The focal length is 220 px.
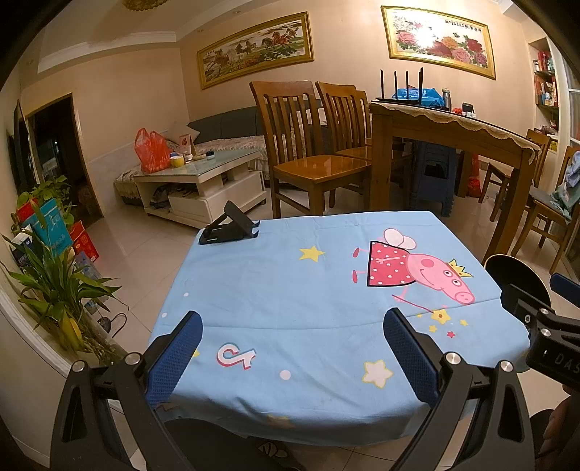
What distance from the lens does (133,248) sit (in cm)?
144.3

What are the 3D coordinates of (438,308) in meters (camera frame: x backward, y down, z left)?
(-0.272, 0.088, -0.220)

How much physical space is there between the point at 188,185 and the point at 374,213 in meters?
1.38

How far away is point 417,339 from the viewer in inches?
2.95

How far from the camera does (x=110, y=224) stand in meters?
1.96

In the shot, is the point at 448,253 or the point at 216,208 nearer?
the point at 448,253

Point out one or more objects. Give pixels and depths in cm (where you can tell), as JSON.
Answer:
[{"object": "dining table", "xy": [448, 133], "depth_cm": 64.8}, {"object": "white coffee table", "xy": [203, 185], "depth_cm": 127.5}, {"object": "black phone stand", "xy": [230, 227], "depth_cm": 50.4}, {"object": "light blue cartoon cloth", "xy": [290, 290], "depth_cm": 35.3}, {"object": "potted plant", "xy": [54, 290]}]

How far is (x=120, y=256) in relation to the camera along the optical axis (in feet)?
4.54

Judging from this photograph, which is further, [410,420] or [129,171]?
[129,171]

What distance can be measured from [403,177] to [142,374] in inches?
66.71

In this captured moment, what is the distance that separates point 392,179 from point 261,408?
1.96 m

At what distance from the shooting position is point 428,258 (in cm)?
37.1

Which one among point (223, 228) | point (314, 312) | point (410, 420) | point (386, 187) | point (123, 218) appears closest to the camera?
point (410, 420)

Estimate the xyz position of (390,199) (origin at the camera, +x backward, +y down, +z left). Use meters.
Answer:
(-1.640, -0.403, -0.801)

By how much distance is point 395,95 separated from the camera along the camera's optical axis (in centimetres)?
108.3

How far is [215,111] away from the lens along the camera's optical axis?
265.6 cm

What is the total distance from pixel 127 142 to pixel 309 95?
105.95 inches

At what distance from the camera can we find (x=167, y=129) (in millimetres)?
2694
